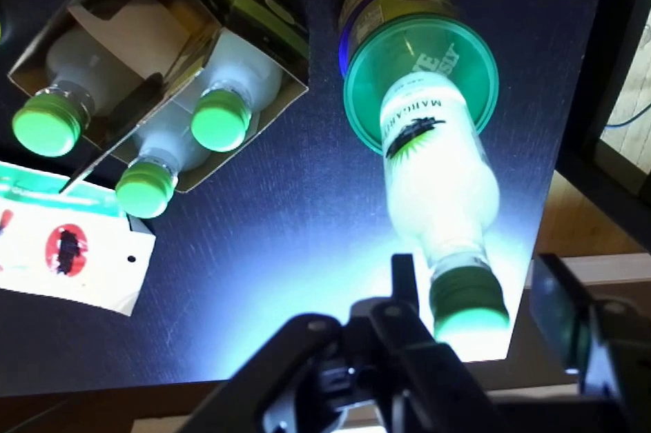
Jaw opening for the green cap near x=221, y=118? Report lengths in centimeters. -> 2.4 cm.
